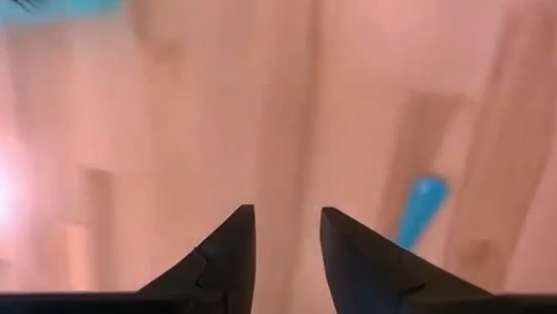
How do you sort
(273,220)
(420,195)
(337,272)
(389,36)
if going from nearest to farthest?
1. (337,272)
2. (389,36)
3. (420,195)
4. (273,220)

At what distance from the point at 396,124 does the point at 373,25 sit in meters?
0.06

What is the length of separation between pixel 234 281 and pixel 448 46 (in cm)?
19.6

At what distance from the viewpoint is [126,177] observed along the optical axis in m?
0.26

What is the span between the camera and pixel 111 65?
23.7 centimetres

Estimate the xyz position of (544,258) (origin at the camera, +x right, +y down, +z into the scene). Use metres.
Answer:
(0.171, 0.065, 0.232)

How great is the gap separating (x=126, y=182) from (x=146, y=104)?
0.07 meters

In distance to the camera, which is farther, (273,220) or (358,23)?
(273,220)

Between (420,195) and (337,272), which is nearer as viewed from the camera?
(337,272)

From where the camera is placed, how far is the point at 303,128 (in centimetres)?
23.0

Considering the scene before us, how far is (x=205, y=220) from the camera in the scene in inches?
10.26

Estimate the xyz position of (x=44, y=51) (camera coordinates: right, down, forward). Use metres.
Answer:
(-0.169, -0.077, 0.240)

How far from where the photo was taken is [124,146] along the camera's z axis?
0.25 meters

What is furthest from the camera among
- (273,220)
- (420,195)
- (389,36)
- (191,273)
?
(273,220)

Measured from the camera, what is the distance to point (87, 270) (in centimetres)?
29.2

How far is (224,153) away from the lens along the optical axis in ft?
0.80

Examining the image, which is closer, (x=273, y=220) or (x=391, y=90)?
(x=391, y=90)

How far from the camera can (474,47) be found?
0.668ft

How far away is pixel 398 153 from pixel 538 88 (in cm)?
8.2

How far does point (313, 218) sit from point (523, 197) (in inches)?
5.13

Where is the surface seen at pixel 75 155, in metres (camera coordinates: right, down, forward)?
(-0.158, -0.001, 0.261)

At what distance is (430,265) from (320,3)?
178 mm

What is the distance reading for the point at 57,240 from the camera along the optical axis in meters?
0.29
